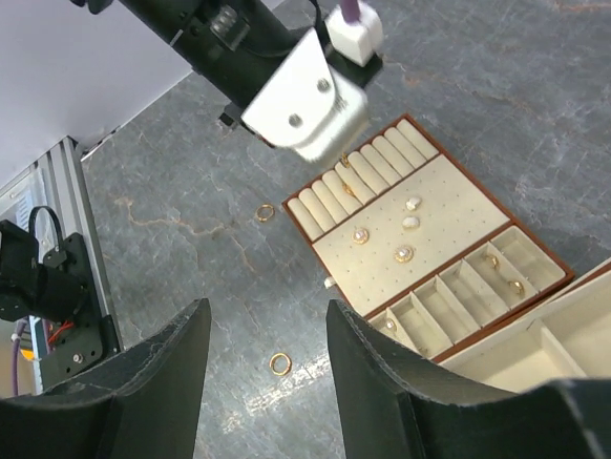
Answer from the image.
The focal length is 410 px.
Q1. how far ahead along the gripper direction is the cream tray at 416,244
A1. 157 mm

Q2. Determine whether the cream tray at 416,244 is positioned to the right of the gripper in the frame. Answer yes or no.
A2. Yes

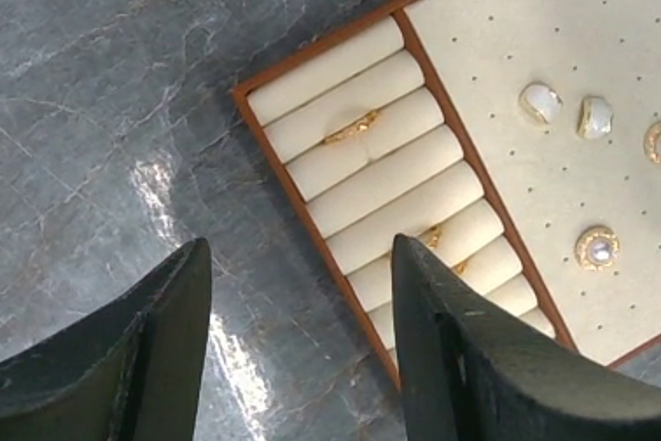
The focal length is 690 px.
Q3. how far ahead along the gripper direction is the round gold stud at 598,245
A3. 51 mm

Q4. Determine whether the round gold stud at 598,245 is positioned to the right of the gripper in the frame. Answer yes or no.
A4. Yes

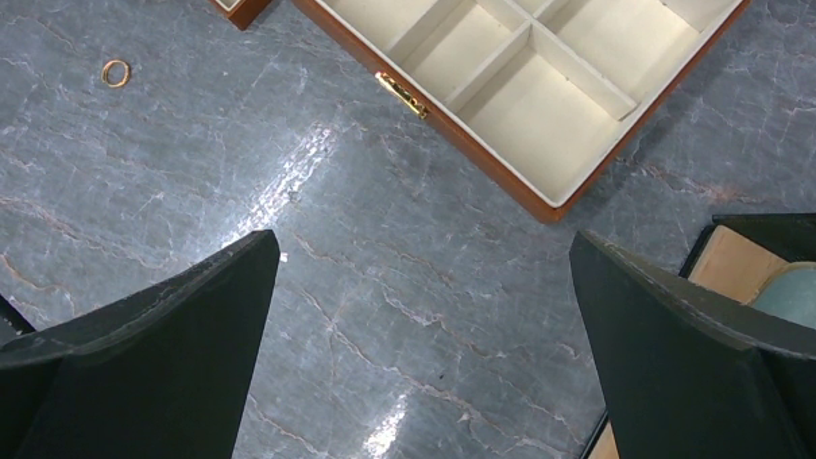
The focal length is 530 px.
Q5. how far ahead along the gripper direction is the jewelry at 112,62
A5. 226 mm

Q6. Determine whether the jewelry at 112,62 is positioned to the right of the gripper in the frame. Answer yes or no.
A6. No

